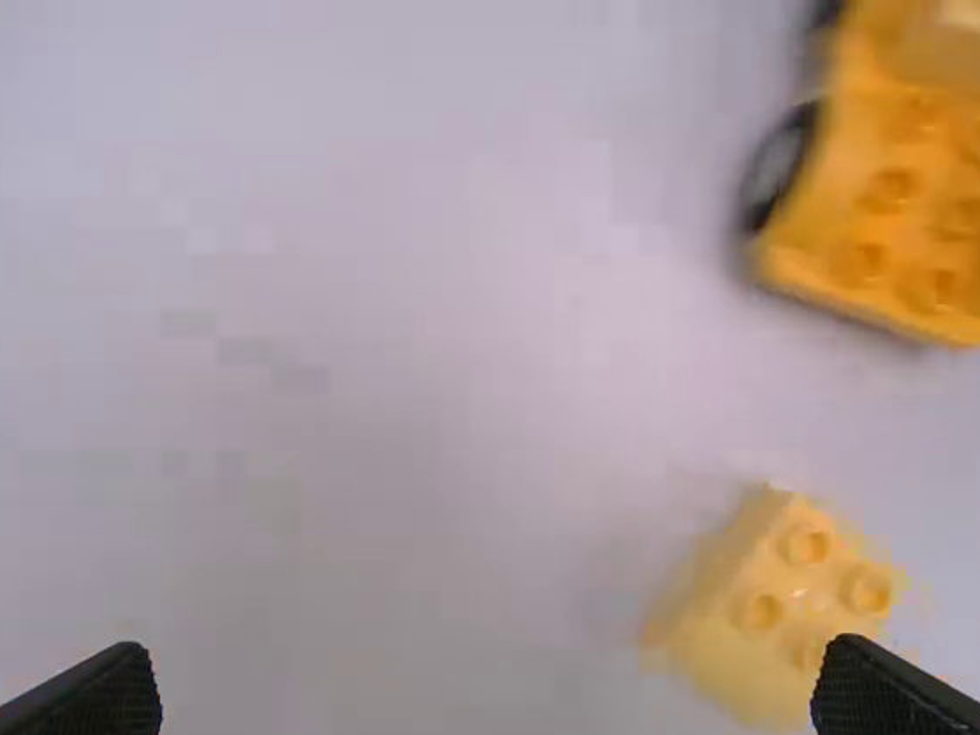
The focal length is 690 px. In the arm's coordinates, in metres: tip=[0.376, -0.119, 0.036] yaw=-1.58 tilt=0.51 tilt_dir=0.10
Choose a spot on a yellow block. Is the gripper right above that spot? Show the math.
Yellow block: pixel (783, 581)
Going straight down, the gripper lands at: (506, 590)
Offset right in the picture ≈ 0.058 m
Offset up in the picture ≈ 0.005 m
Picture right, in the arm's axes = (cos(yaw), sin(yaw)) = (cos(-1.58), sin(-1.58)) = (-0.009, -1.000)
Picture up, in the arm's axes = (-sin(yaw), cos(yaw)) = (1.000, -0.009)
Move = offset right × picture right + offset up × picture up = 0.058 × (-0.009, -1.000) + 0.005 × (1.000, -0.009) = (0.004, -0.058) m
Target = tip + move = (0.376, -0.119) + (0.004, -0.058) = (0.380, -0.177) m
Length of the move = √(0.004² + (-0.058)²) = 0.058 m
Lined up (within 0.02 m)? 0.058 ≥ 0.02, so no
